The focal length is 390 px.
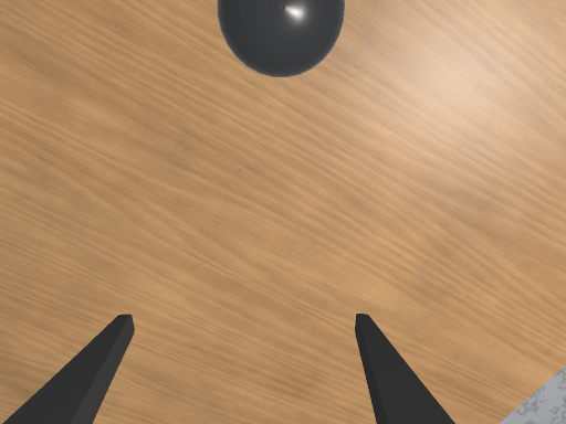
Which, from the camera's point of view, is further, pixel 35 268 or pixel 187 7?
pixel 35 268

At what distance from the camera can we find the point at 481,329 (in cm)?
24.0

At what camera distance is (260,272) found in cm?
22.1

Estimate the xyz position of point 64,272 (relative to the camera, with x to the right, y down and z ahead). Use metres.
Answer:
(-0.121, 0.033, 0.218)

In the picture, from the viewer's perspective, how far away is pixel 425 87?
182 millimetres

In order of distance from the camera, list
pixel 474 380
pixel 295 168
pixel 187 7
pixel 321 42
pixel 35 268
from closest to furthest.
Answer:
pixel 321 42 → pixel 187 7 → pixel 295 168 → pixel 35 268 → pixel 474 380

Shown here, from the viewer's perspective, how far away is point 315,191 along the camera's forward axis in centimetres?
20.2

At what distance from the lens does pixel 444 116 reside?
187 mm

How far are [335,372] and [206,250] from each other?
118 millimetres

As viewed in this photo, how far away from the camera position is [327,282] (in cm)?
22.4

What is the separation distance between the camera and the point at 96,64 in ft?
0.57

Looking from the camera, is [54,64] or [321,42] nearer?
[321,42]

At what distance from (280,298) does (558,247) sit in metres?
0.16

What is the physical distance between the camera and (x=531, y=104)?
186mm

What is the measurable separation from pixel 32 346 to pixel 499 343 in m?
0.29

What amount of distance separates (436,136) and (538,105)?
0.05m

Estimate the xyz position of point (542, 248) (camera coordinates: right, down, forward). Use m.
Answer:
(0.143, 0.020, 0.218)
